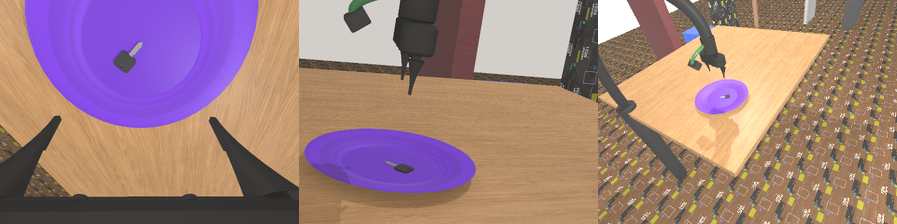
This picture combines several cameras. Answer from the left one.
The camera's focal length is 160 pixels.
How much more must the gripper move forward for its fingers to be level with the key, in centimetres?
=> 11.8
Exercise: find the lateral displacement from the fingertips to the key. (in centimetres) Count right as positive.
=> -1.2
